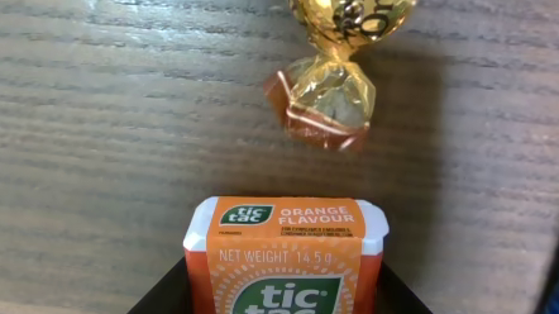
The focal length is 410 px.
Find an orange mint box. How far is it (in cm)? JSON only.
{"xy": [281, 252], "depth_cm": 7.2}
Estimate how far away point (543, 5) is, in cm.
7.1
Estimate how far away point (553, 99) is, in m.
0.08
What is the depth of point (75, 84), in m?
0.08
